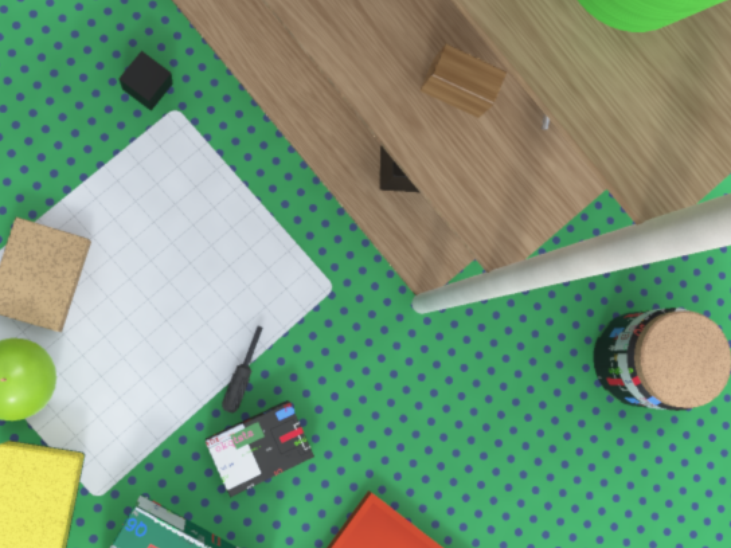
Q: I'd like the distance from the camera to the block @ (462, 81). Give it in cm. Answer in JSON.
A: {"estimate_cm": 57.7}
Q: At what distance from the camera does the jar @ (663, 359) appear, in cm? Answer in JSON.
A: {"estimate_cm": 75.7}
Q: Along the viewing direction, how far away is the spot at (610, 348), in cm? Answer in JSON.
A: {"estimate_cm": 80.6}
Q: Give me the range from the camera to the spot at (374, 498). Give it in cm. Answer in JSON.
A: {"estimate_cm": 78.3}
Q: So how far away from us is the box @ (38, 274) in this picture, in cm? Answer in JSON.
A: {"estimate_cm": 74.7}
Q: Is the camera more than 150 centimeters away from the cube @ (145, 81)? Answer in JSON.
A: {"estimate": false}
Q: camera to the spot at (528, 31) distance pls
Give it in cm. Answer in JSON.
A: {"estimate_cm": 39.1}
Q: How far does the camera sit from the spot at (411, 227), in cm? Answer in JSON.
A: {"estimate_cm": 82.3}
